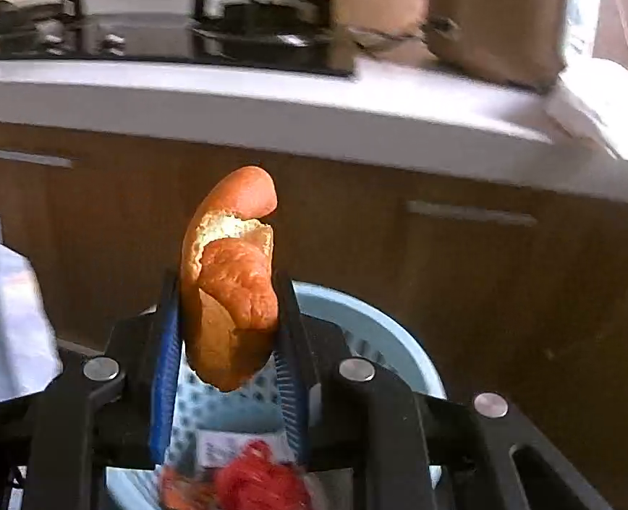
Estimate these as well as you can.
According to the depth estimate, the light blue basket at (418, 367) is 361 mm from the camera.
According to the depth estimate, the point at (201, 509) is 401 mm from the camera.
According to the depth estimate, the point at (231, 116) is 376 mm from the camera.
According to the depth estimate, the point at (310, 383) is 83 mm from the camera.
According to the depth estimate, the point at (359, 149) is 387 mm from the camera.
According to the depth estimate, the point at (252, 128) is 382 mm from the camera.
